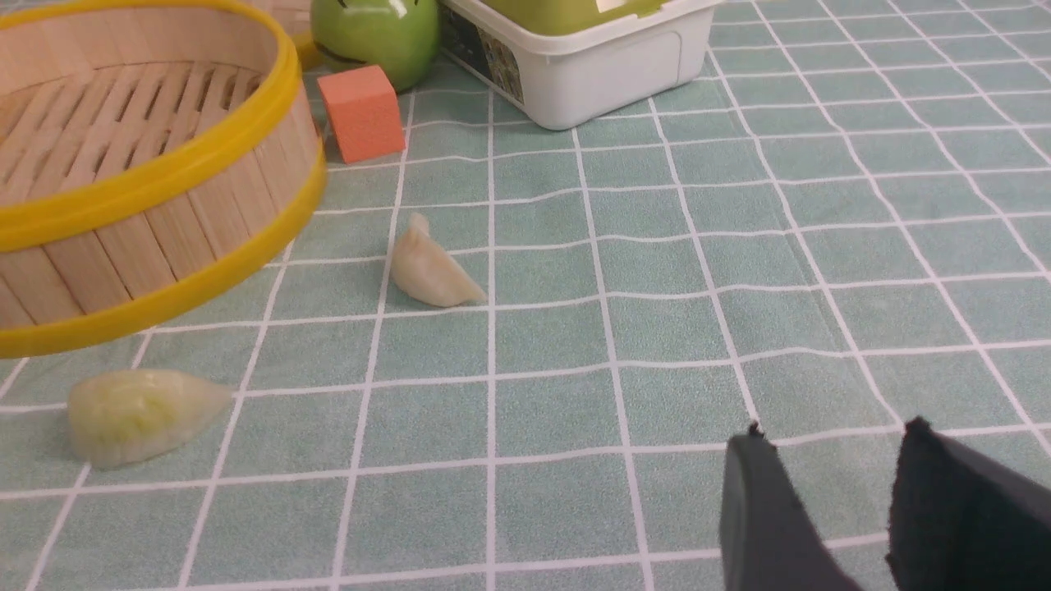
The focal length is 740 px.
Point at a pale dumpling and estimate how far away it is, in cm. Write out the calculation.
Location: (140, 411)
Edge pixels: (143, 370), (159, 454)
Size in the image = √((159 − 143)² + (454 − 370)²) = 86 px
Real size ≈ 3.1 cm
Depth = focal length × real size ÷ size in the image = 740 × 3.1 ÷ 86 = 26.7 cm
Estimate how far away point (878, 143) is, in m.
0.393
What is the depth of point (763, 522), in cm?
8.9
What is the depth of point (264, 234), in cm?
34.1
